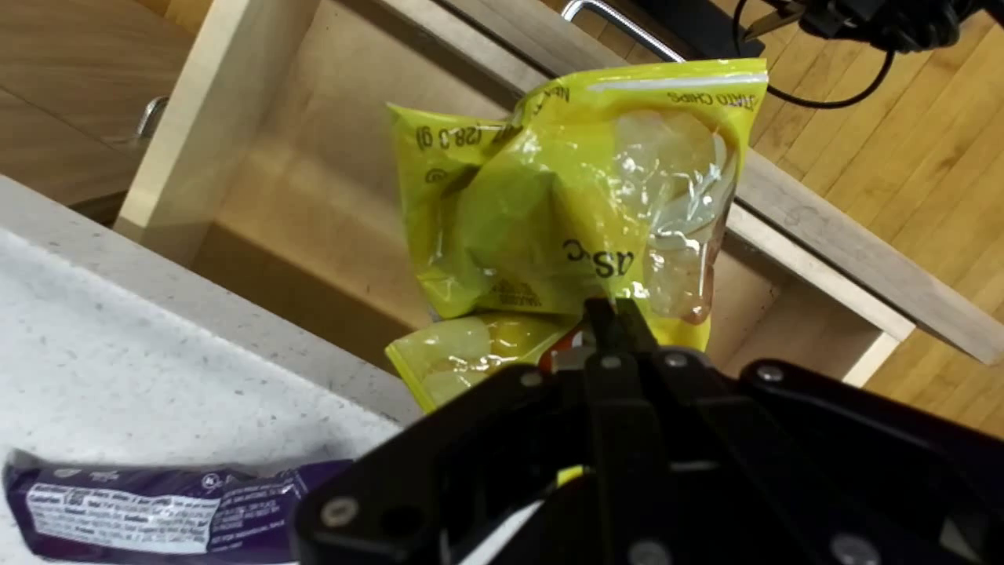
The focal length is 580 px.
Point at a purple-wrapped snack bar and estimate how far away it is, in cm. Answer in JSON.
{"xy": [99, 515], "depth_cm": 20.9}
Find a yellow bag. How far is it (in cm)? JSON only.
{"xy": [566, 201], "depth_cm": 15.6}
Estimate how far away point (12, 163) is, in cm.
28.8
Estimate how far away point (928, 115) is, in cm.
105.4
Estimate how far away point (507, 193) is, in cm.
16.0
